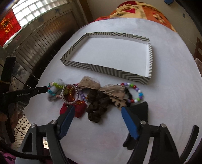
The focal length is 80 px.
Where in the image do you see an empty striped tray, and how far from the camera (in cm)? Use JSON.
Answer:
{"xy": [107, 70], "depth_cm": 21.4}

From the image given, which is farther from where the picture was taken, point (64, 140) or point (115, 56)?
point (115, 56)

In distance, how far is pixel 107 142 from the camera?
0.492ft

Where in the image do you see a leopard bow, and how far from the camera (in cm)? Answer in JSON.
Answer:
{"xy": [108, 90], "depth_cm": 17.1}

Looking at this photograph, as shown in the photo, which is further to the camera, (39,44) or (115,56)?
(39,44)

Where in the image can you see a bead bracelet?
[135,91]

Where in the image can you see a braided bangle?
(69, 94)

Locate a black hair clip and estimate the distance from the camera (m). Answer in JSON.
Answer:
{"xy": [140, 113], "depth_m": 0.137}

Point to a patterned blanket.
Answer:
(138, 10)

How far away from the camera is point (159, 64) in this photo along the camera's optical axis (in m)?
0.206

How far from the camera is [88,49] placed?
32.2 centimetres

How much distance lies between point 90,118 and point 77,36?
499 mm

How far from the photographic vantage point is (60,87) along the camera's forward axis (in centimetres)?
21.3

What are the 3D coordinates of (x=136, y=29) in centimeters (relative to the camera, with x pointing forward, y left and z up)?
(30.3, -21.5, 31.7)

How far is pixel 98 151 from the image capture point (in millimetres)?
142

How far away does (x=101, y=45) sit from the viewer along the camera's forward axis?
0.315 m

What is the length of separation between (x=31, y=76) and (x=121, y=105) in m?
0.514

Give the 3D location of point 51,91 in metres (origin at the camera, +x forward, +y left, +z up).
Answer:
(0.212, 0.142, -0.015)

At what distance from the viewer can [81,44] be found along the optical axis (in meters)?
0.356

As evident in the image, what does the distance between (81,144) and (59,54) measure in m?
0.425

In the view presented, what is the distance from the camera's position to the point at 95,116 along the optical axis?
0.170 meters

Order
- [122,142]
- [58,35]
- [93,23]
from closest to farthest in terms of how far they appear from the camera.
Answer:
[122,142], [93,23], [58,35]

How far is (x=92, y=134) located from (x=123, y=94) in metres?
0.124
